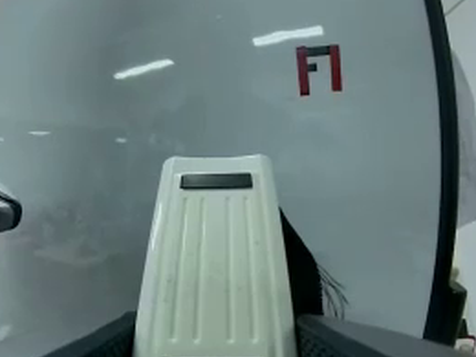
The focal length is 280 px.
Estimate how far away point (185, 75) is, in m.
0.34
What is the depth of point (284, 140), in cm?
30.4
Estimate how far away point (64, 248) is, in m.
0.43
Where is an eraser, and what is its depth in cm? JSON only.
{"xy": [213, 292], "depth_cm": 9.1}
